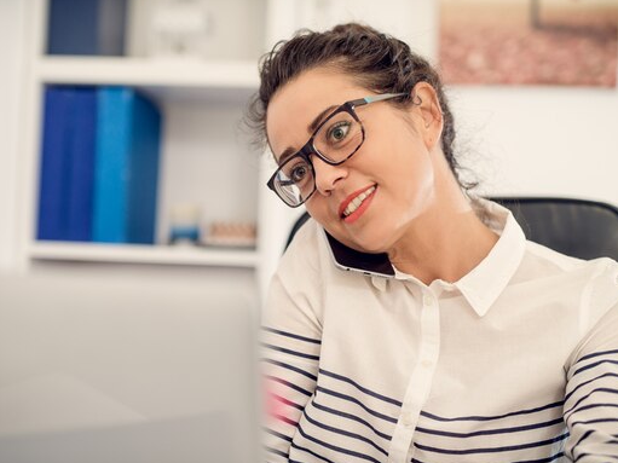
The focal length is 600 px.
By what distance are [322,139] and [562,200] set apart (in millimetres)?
501

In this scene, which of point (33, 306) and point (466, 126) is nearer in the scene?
point (33, 306)

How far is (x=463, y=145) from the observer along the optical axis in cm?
120

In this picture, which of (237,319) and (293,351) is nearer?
(237,319)

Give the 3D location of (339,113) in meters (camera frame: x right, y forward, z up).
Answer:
(0.04, 0.86, 0.17)

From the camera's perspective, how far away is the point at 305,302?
100 cm

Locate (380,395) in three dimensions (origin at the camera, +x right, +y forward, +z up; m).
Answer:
(0.11, 0.88, -0.24)

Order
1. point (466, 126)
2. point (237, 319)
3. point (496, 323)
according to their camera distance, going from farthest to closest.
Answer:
point (466, 126), point (496, 323), point (237, 319)

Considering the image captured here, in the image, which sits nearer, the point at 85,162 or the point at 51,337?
the point at 51,337

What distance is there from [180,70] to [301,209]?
52 centimetres

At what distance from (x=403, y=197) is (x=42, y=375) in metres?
0.59

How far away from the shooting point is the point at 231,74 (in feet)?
5.33

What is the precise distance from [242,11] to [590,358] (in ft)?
4.94

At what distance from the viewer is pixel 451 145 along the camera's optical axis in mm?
1098

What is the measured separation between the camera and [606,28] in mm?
1759

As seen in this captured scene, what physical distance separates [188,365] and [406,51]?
75 centimetres

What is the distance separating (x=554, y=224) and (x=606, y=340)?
345 mm

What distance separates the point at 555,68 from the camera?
1.77 metres

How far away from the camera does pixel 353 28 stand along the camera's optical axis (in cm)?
101

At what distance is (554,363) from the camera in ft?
2.69

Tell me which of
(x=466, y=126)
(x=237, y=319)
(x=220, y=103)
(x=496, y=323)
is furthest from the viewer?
(x=220, y=103)

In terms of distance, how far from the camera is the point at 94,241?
162 cm

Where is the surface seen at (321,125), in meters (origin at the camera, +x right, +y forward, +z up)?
(0.02, 0.86, 0.15)
